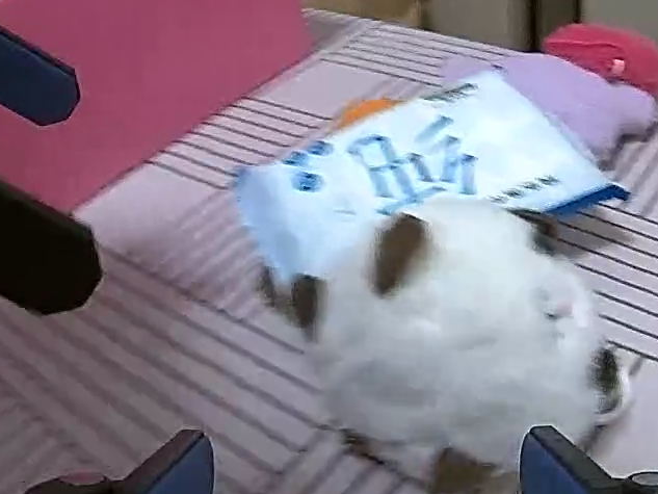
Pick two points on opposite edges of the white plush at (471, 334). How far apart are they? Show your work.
True size: about 7.2 cm
Edges: (323, 383), (591, 296)
Size in the image = sqrt((591 - 323)^2 + (383 - 296)^2) = 282 px
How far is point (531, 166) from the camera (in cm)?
27.2
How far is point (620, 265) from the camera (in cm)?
28.3
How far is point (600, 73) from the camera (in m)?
0.348
